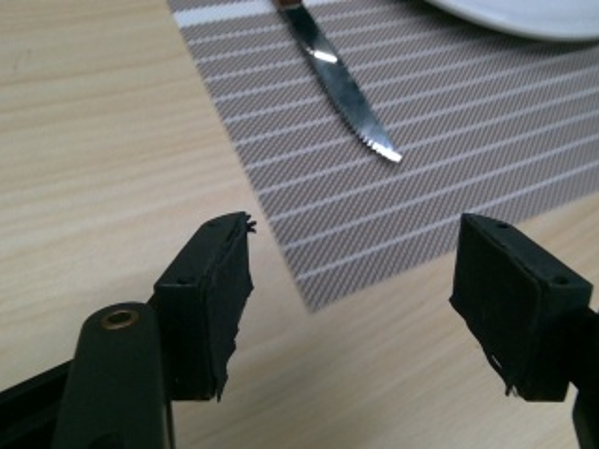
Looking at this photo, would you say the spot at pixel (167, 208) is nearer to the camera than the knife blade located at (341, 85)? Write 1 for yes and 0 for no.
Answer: 1
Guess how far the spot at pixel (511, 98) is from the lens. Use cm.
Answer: 20 centimetres
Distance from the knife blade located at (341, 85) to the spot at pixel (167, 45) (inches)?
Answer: 3 inches
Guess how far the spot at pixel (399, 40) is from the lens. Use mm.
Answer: 210 millimetres
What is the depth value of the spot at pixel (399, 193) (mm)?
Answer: 166 millimetres
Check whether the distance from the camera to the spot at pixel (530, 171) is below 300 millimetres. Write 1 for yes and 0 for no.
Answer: 1
